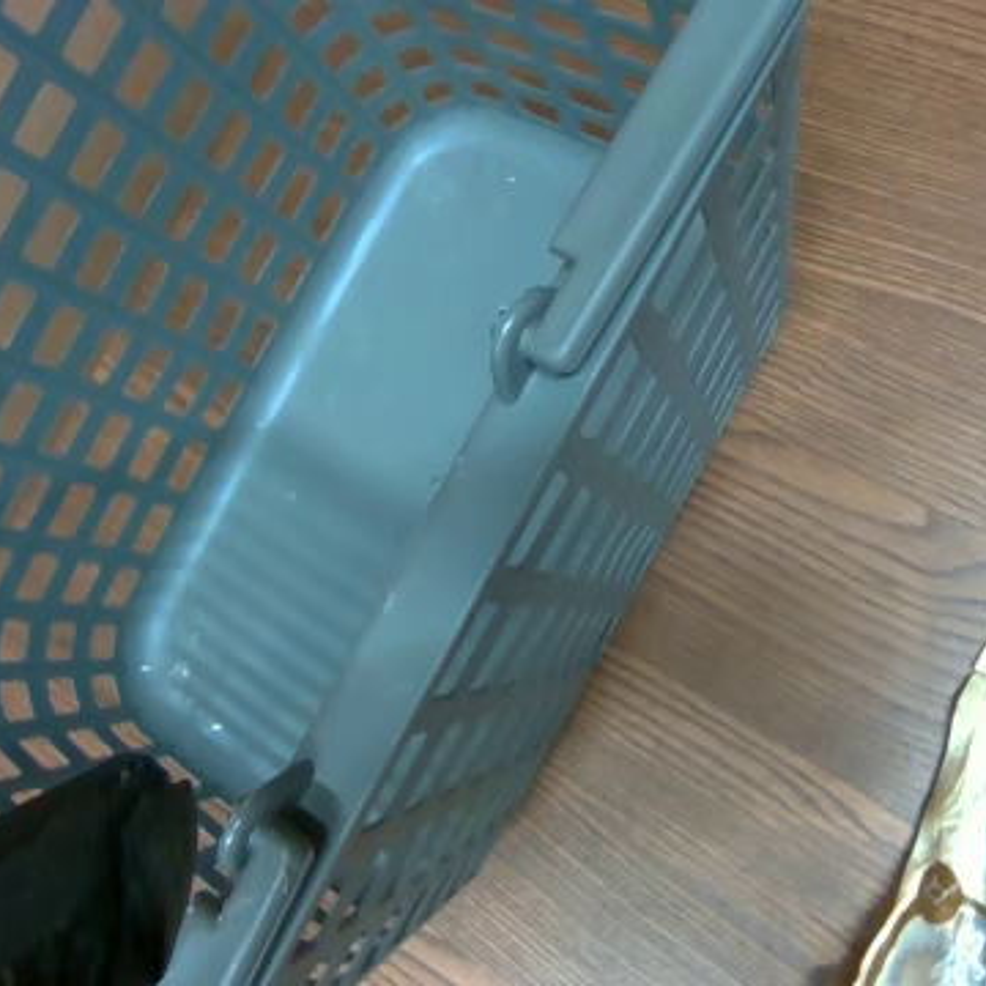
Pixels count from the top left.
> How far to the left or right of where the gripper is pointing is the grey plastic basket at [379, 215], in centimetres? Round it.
Maybe 12 cm to the left.
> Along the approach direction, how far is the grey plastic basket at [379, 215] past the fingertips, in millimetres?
Roughly 414 mm ahead of the tips.
